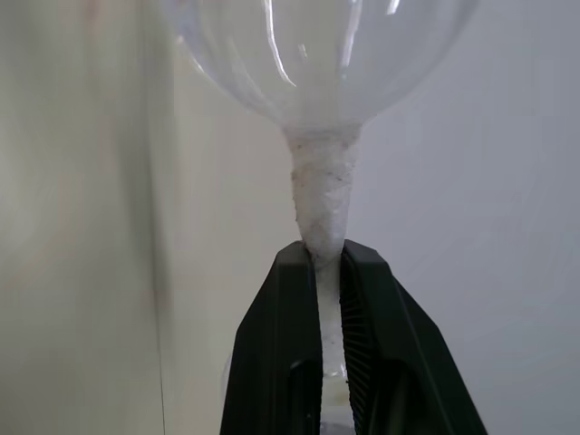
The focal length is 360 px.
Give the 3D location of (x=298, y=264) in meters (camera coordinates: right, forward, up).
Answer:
(0.003, 0.080, -0.011)

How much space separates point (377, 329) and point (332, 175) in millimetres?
37

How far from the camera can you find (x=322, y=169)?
0.09 m

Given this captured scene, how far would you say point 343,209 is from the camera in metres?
0.09

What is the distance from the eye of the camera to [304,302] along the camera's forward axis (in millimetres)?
71

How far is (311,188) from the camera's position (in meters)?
0.09

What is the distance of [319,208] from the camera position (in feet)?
0.29

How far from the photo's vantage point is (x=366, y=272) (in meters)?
0.08

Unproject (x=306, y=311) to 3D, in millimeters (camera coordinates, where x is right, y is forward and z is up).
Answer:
(4, 69, -19)

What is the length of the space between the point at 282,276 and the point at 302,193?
2.2 cm

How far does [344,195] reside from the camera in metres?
0.09

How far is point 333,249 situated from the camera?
8.5 cm

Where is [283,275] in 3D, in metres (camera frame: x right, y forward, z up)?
(0.000, 0.077, -0.013)

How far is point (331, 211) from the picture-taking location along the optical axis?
0.09 metres
